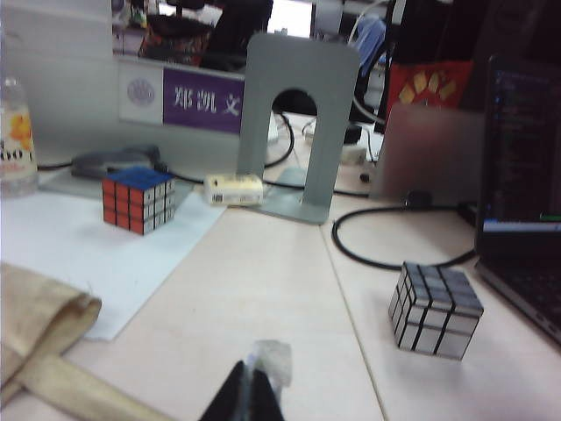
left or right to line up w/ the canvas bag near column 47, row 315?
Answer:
left
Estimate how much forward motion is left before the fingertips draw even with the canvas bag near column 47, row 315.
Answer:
14 cm
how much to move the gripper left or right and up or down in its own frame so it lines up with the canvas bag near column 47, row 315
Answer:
left: 17 cm / down: 13 cm
